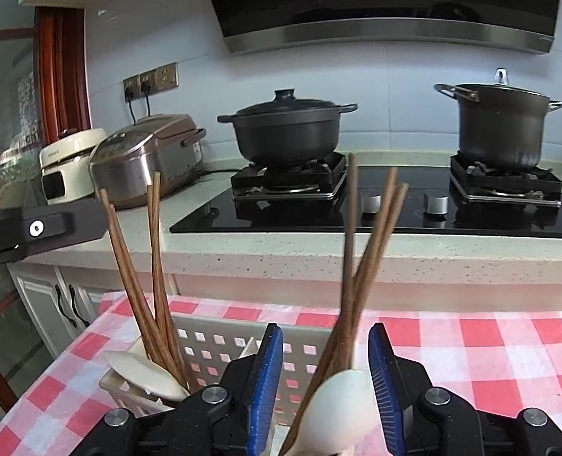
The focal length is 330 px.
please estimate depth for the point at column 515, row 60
roughly 67.5 centimetres
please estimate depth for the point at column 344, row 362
roughly 17.4 centimetres
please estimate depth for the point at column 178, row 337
roughly 23.5 centimetres
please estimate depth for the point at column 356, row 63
roughly 83.9 centimetres
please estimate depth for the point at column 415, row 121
roughly 85.1 centimetres
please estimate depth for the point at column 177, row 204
roughly 75.1 centimetres
